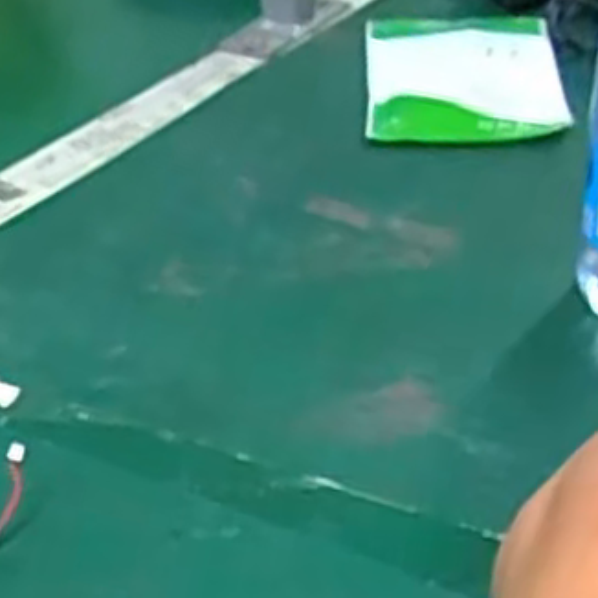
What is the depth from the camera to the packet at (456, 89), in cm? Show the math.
Edge pixels: (365, 85), (562, 81)
Real span across the view ≈ 12.3 cm
Span in the image = √((562 - 365)² + (85 - 81)²) = 197 px
Focal length ≈ 1250 px
Distance = focal length · real span / span in the image = 1250 · 12.3 / 197 = 78.0 cm
